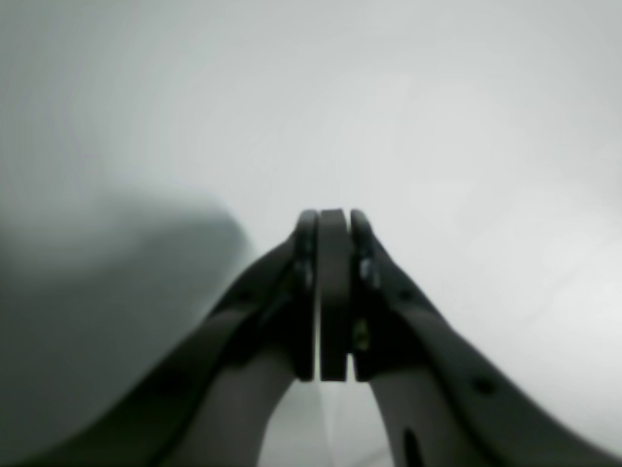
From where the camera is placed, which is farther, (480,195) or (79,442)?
(480,195)

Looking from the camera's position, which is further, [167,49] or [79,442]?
[167,49]

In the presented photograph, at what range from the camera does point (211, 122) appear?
17.7 centimetres

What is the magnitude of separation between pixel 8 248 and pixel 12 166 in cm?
3.8

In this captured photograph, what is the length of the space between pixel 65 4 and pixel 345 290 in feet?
0.65

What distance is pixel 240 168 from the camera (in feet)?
0.57

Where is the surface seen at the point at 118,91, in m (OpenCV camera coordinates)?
(-0.087, -0.064, 0.184)

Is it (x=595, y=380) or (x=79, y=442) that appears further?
(x=595, y=380)

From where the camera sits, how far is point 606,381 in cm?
14.8

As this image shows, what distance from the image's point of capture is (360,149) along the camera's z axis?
16.7 cm

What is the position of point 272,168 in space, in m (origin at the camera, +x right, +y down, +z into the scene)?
(-0.016, -0.027, 0.171)

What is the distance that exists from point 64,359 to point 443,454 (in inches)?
6.84

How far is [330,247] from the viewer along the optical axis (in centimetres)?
9.9

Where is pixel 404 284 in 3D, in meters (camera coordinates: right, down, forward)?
(0.021, 0.011, 0.088)

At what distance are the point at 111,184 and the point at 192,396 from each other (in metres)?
0.15

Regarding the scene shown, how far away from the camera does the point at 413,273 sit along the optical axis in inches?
6.27

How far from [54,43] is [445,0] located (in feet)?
0.58

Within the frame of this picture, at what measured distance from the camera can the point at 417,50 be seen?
6.57 inches

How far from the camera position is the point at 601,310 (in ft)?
0.49

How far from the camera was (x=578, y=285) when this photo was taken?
151 mm
